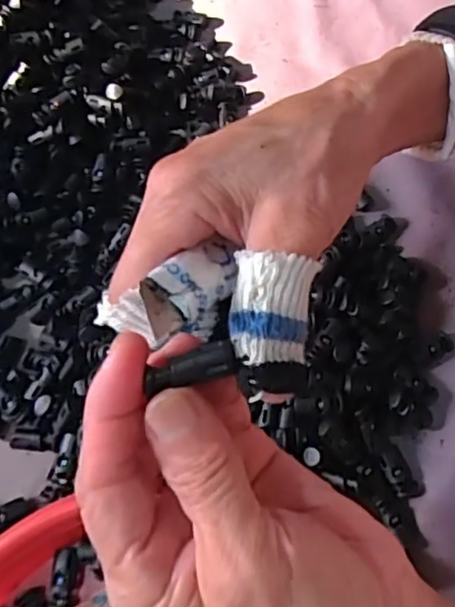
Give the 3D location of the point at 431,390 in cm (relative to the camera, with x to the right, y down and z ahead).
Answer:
(12.5, 5.1, 36.2)

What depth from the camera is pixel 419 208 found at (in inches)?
15.24

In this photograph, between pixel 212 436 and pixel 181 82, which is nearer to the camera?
pixel 212 436

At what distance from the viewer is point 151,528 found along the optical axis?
194 mm

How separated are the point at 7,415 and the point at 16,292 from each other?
0.249 ft

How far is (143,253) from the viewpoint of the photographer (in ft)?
0.643

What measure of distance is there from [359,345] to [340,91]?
0.622ft

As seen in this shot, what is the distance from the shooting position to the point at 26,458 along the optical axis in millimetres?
394

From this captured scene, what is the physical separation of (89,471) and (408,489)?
0.224m

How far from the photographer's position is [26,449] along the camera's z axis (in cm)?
39.2

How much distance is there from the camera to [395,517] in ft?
1.148

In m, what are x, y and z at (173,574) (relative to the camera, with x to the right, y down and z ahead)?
(-0.013, 0.073, 0.191)

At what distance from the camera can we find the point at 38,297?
40.7 centimetres

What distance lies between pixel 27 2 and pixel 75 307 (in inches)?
8.37

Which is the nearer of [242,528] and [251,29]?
[242,528]

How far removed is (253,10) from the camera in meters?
0.449

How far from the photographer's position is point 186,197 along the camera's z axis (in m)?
0.190

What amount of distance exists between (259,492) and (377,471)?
15.4cm

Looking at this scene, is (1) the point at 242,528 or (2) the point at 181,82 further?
(2) the point at 181,82

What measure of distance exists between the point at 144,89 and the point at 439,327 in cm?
26.3

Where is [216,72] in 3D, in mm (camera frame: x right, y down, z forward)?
(-9, -175, 428)
